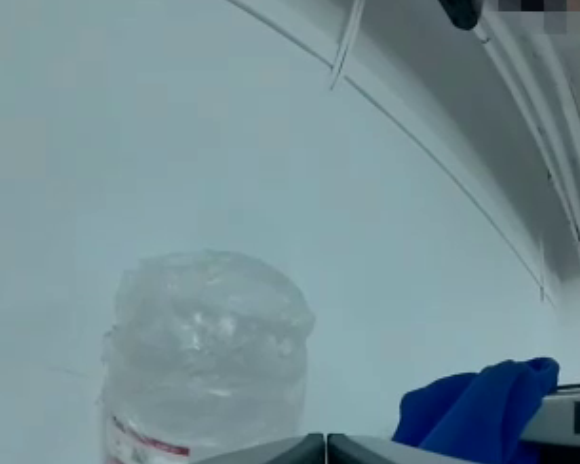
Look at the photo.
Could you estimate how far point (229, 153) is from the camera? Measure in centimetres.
61.6
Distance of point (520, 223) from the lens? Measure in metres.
1.703
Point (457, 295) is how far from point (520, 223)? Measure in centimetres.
126.1
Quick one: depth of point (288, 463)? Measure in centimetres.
7.1
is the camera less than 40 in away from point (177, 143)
Yes.
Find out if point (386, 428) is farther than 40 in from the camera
No.
